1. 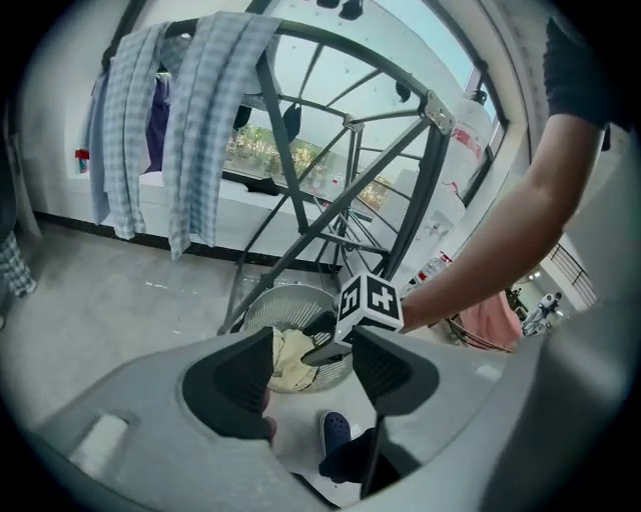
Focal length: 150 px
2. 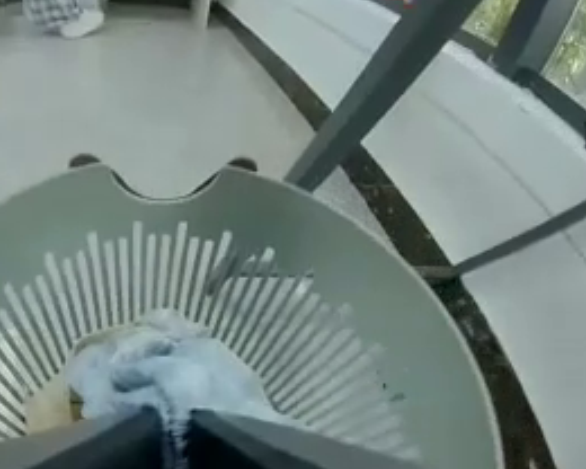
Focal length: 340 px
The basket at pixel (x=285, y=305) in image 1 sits 54 centimeters from the camera.
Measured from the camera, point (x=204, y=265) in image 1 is 73 centimeters away.
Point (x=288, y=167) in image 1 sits 23 centimeters from the camera.
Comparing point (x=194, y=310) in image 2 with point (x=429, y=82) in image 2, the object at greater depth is point (x=429, y=82) in image 2.
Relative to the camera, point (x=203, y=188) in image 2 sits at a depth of 26 centimeters.
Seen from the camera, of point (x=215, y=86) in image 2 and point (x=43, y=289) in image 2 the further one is point (x=215, y=86) in image 2.
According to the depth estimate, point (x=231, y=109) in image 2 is 103 centimeters from the camera.
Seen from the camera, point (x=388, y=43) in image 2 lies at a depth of 17 centimeters.
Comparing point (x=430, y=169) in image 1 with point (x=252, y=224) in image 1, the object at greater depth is point (x=252, y=224) in image 1.
